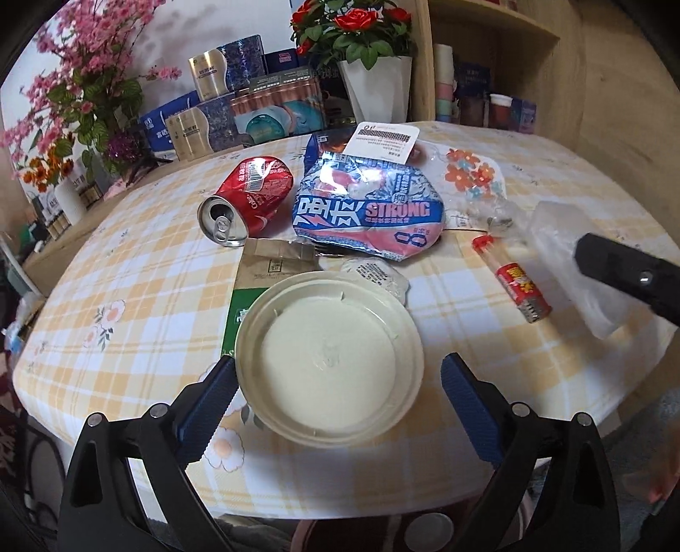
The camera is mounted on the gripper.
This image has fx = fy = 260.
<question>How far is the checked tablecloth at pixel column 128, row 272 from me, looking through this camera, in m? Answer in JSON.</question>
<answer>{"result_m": 0.235}</answer>
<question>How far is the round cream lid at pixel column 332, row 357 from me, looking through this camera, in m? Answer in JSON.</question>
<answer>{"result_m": 0.131}</answer>
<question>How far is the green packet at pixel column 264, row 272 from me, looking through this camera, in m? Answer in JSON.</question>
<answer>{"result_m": 0.171}</answer>
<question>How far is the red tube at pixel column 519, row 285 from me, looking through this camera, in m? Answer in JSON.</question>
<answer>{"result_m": 0.149}</answer>
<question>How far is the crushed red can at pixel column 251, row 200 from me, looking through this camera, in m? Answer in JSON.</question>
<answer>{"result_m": 0.198}</answer>
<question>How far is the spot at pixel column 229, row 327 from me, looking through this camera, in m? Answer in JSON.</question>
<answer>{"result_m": 0.142}</answer>
